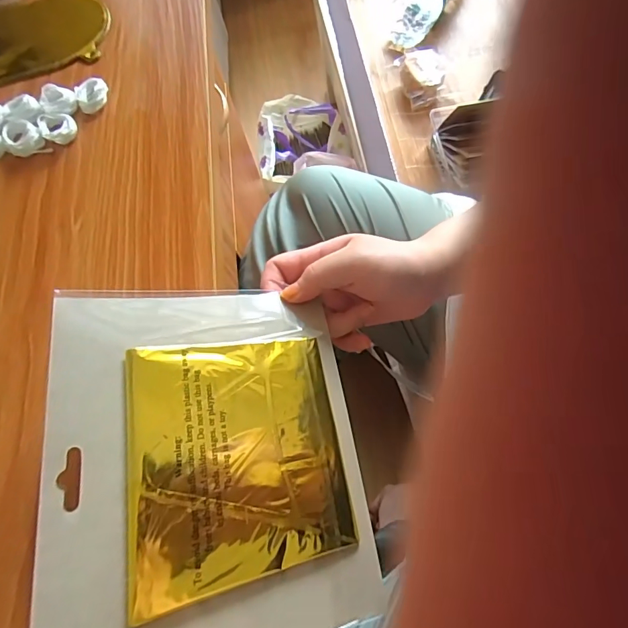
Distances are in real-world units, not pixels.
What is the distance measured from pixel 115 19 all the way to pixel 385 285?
37.6 cm

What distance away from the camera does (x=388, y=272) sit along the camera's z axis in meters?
0.301

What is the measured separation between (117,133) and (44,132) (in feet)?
0.181

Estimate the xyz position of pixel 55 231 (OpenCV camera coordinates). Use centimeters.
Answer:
(-18.8, -6.3, 33.5)

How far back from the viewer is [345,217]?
0.464 meters

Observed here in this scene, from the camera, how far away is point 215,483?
250mm

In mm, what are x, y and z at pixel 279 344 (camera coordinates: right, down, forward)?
(-21, 18, 294)

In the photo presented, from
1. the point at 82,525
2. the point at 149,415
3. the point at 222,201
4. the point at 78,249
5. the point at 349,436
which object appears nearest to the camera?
the point at 82,525

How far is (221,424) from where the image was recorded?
26.2 centimetres

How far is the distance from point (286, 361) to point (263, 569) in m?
0.109

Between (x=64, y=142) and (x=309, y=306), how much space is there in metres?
0.245

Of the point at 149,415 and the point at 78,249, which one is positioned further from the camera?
the point at 78,249

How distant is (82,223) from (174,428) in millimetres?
180

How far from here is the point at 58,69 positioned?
0.399 meters

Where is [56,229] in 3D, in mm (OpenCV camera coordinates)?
(-188, -64, 336)

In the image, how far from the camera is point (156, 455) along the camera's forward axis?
247 mm

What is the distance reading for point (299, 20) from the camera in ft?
4.740

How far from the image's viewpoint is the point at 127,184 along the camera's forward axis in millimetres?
342

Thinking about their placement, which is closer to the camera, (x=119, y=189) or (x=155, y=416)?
(x=155, y=416)

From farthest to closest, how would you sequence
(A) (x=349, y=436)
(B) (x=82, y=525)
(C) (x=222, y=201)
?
1. (C) (x=222, y=201)
2. (A) (x=349, y=436)
3. (B) (x=82, y=525)

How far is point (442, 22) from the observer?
838 millimetres

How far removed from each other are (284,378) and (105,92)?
296 millimetres

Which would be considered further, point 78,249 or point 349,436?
point 78,249
